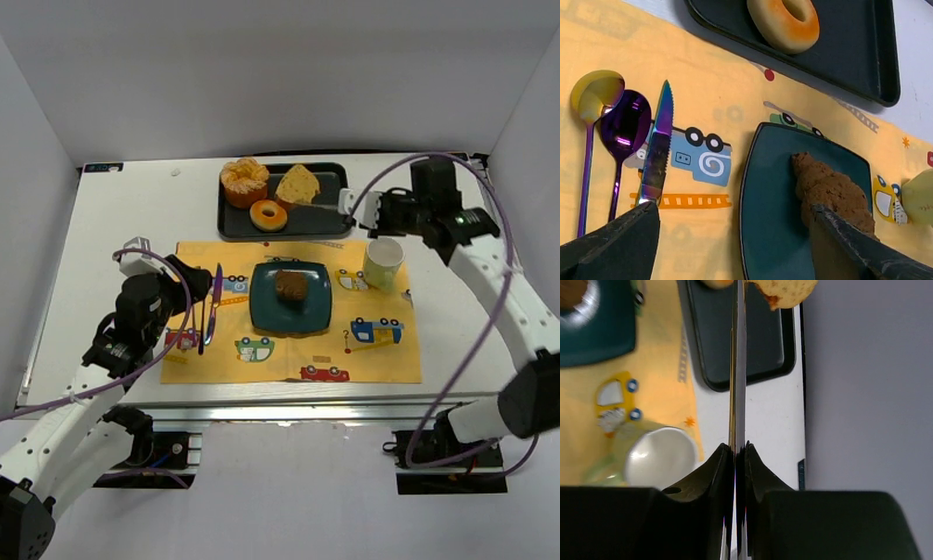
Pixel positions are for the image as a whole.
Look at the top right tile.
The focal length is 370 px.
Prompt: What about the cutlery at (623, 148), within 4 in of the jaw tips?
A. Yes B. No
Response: B.

